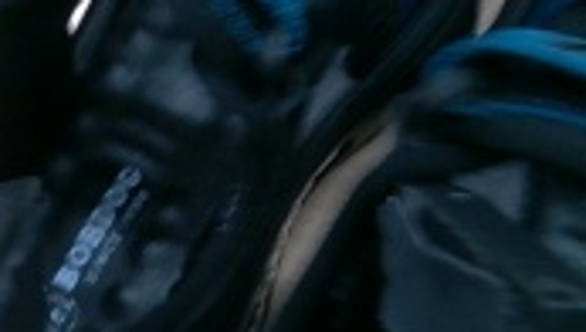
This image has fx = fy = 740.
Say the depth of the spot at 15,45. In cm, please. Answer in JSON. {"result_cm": 13.4}
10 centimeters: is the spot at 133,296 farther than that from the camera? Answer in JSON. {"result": true}
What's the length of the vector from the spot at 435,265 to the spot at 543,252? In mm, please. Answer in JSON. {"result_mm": 11}
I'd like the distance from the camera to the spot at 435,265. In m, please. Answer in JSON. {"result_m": 0.088}
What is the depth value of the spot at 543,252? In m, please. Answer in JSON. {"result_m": 0.083}
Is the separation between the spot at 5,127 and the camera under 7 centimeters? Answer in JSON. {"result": false}
